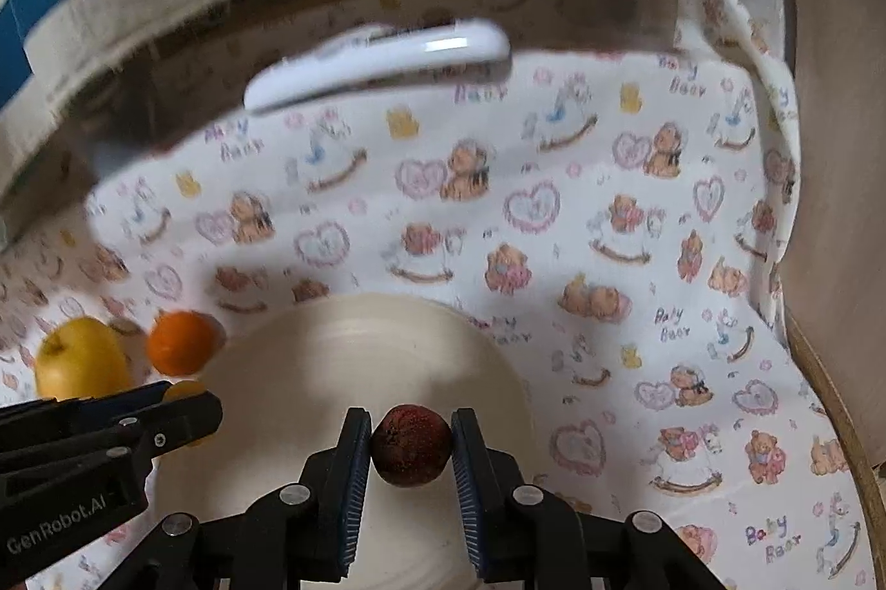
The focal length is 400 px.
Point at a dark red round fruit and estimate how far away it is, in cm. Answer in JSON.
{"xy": [411, 447], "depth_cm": 10.9}
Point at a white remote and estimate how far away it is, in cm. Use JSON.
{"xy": [379, 60], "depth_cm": 15.8}
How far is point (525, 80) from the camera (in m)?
0.172
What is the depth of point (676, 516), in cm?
14.2
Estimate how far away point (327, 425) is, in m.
0.204
